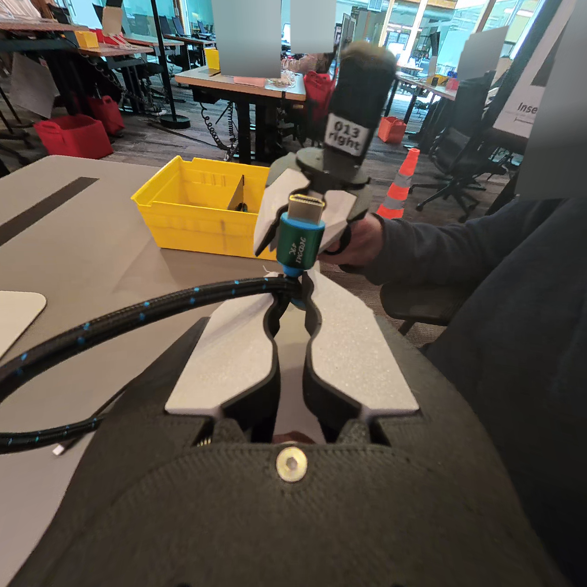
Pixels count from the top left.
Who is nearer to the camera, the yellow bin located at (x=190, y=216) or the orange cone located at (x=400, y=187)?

yellow bin

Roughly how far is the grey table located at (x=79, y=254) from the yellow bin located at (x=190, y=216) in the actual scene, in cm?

22.1

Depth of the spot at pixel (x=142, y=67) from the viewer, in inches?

129.5

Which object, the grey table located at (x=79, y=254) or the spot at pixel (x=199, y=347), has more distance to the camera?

grey table located at (x=79, y=254)

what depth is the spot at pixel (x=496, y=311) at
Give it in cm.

26.2

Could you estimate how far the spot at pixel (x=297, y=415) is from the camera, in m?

0.298

